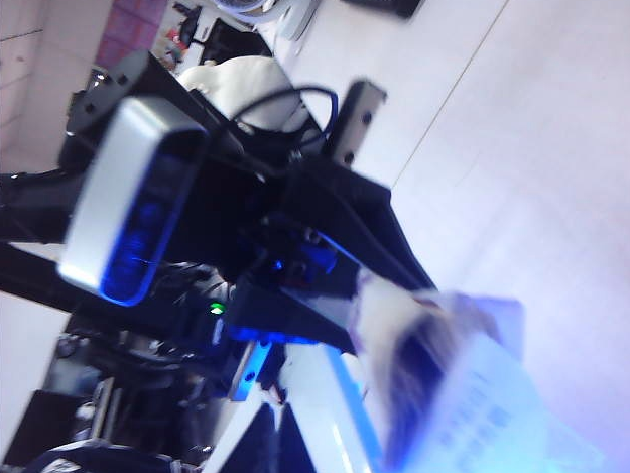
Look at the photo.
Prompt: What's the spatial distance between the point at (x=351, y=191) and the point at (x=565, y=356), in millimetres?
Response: 144 mm

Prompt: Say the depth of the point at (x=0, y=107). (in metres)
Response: 5.11 m

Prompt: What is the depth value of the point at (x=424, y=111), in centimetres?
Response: 47 cm

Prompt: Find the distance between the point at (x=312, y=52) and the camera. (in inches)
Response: 41 in

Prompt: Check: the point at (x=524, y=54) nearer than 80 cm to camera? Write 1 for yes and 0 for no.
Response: 1

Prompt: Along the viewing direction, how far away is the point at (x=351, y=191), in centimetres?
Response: 22 cm

